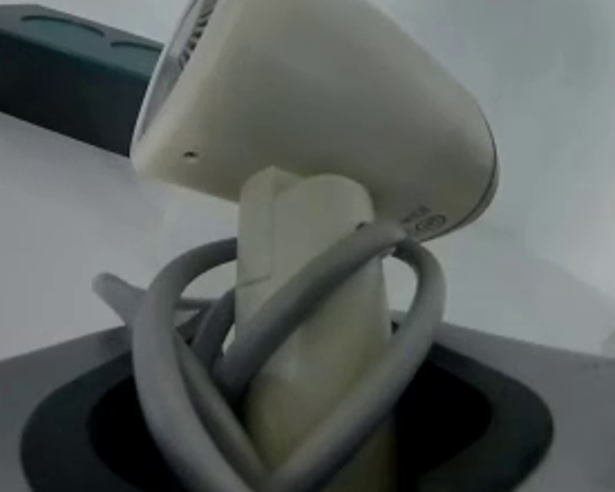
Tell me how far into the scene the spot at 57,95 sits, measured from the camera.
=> It's about 189 mm away.
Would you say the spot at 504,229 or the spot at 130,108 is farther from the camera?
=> The spot at 504,229 sits farther back.
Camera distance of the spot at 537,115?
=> It's 397 mm away.
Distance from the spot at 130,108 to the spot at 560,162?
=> Straight line: 575 mm.
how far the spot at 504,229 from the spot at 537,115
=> It comes to 187 mm.
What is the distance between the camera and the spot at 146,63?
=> The spot at 146,63 sits about 217 mm away.
